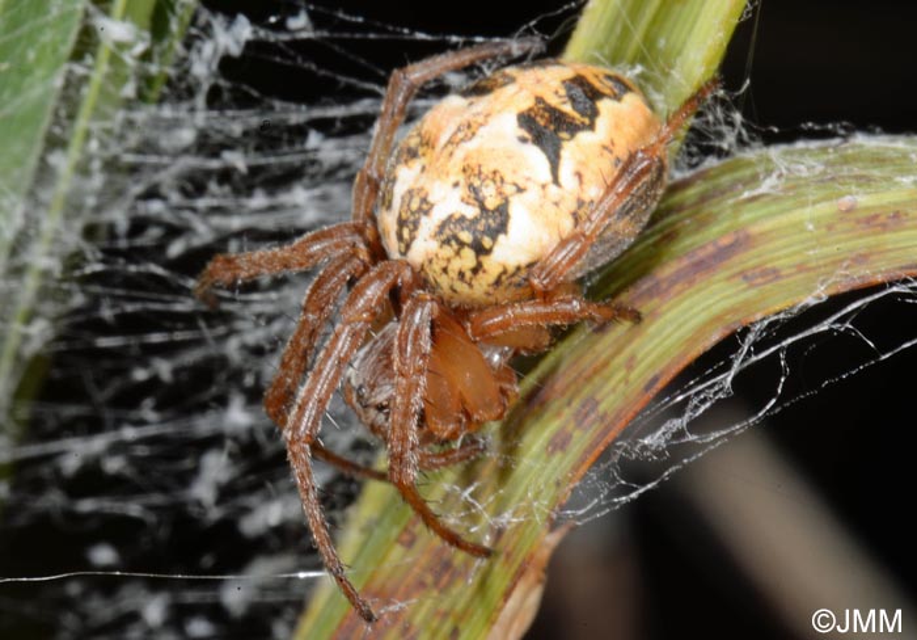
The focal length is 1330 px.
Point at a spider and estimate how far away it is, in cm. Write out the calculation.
Location: (459, 265)
Opposite edges: (298, 485), (600, 68)
Size in the image = √((600 − 298)² + (485 − 68)²) = 515 px
Physical size ≈ 1.2 cm
Depth = focal length × physical size / size in the image = 1330 × 1.2 / 515 = 3.1 cm
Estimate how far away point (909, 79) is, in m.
0.042
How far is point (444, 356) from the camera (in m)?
0.033
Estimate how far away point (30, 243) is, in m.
0.042
